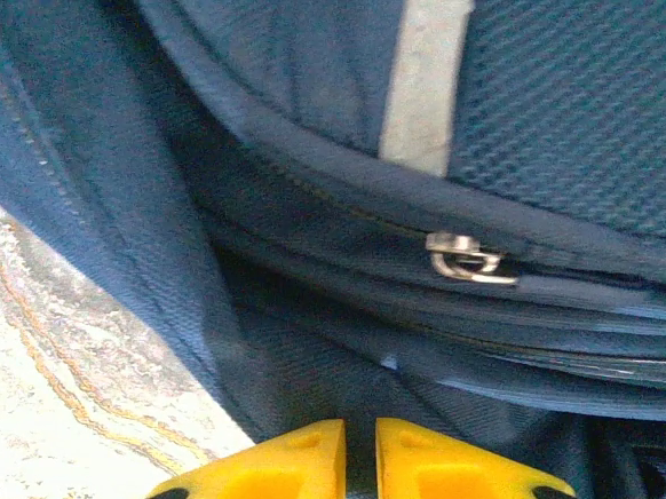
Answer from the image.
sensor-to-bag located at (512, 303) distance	88 mm
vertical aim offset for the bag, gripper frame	Up: 28 mm
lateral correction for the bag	Right: 30 mm
